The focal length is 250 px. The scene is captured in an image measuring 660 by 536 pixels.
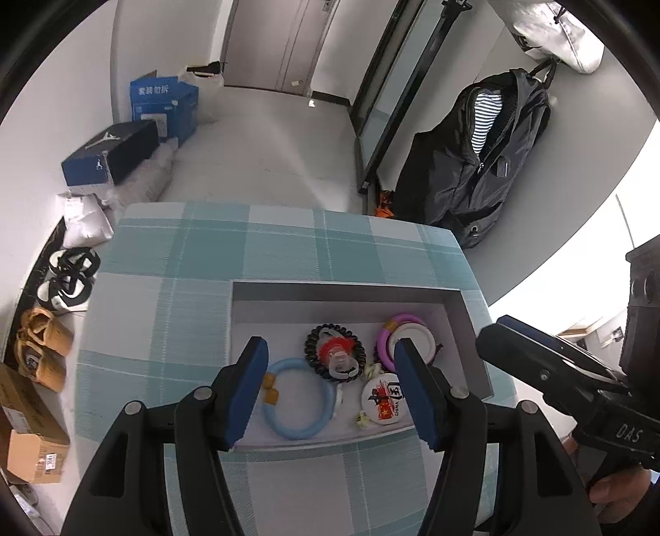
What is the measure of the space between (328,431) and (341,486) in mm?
48

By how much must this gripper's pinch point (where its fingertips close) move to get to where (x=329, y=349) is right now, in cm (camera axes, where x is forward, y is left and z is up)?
(4.0, 0.0, -1.2)

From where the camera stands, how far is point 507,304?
452 mm

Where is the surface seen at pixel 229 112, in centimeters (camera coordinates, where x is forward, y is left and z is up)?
(129.6, 65.0, 109.6)

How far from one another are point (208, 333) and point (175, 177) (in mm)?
976

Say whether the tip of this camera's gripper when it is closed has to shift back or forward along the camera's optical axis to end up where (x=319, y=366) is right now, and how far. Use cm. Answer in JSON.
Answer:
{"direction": "forward", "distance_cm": 4.2}

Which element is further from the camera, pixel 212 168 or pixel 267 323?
pixel 212 168

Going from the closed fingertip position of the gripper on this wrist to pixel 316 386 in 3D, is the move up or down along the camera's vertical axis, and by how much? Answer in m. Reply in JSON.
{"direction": "down", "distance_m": 0.045}

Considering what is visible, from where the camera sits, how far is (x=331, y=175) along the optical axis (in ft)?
3.733

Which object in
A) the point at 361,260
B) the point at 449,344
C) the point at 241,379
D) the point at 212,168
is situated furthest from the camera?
the point at 212,168

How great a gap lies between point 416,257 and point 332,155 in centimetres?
117.5

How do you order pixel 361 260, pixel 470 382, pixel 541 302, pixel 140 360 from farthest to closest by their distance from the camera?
pixel 541 302 > pixel 361 260 > pixel 470 382 > pixel 140 360

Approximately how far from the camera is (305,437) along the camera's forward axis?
0.155 m

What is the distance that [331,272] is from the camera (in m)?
0.248

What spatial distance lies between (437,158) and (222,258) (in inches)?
16.07

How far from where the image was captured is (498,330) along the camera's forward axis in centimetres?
10.0

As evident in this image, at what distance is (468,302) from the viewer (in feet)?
0.927

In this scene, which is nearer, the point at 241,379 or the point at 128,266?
the point at 241,379

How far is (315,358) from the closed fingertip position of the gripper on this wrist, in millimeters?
52

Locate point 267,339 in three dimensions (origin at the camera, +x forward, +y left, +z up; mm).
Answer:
(191, 49, -45)

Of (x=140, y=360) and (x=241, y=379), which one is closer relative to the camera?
(x=241, y=379)

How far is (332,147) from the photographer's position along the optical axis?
132.1 cm

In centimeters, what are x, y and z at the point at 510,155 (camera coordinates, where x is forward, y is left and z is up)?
(32.3, -31.9, 22.2)

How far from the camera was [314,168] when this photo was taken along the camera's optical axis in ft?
3.734

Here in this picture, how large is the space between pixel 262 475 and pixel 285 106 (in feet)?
6.729

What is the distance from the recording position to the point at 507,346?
0.093 metres

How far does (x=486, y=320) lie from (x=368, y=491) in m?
0.241
